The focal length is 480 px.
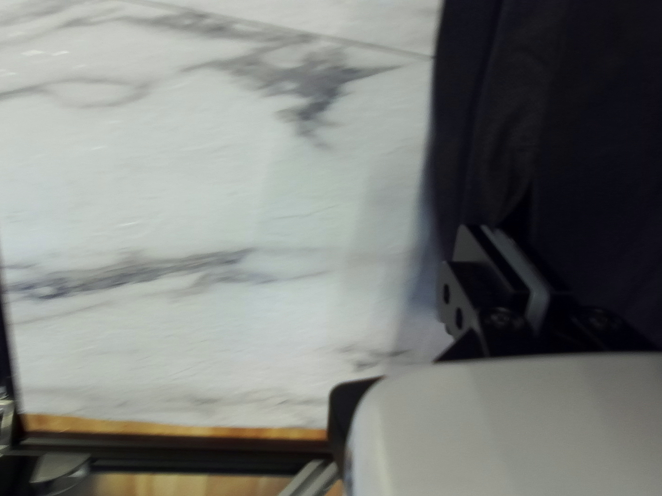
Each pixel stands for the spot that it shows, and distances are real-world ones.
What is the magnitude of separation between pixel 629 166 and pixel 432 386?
10.76 inches

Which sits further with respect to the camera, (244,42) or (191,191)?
(191,191)

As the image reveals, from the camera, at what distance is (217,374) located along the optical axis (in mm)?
324

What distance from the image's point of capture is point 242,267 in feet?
0.937

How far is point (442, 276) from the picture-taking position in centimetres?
15.5

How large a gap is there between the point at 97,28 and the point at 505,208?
228 millimetres

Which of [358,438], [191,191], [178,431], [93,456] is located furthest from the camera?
[178,431]

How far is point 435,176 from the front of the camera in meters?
0.275

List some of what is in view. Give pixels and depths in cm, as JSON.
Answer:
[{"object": "black cloth", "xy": [613, 159], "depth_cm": 28.9}]

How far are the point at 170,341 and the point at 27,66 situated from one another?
6.88 inches

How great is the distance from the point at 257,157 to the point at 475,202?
12.4cm

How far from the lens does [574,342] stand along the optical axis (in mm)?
117

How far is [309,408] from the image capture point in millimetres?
355

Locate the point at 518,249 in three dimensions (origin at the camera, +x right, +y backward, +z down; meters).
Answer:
(0.052, -0.141, 0.000)

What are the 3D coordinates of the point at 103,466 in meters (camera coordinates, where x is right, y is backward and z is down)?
(-0.164, -0.334, 0.157)

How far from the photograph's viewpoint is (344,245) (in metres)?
0.290

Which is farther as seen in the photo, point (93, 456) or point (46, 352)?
point (93, 456)

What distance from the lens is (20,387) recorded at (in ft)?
0.989
